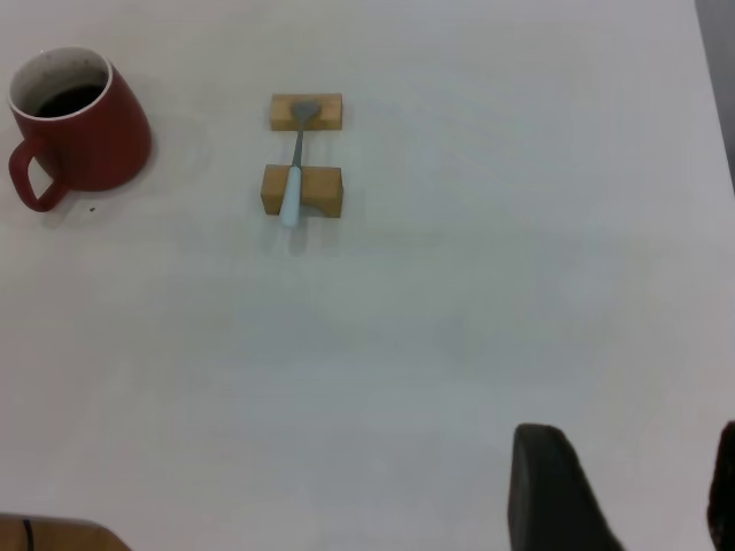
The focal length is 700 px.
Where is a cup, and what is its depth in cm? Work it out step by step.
Position in the image: (80, 121)
Edge pixels: (47, 52), (93, 191)
Size in pixels = sqrt((93 - 47)**2 + (191 - 52)**2) = 146 px
Real size ~ 11.2 cm
Distance = focal length * real size / size in pixels = 700 * 11.2 / 146 = 53.7 cm
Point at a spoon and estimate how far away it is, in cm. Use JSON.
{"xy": [293, 172], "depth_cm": 54.1}
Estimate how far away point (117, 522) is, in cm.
44.4
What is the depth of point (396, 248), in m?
0.54
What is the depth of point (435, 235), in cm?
54.1
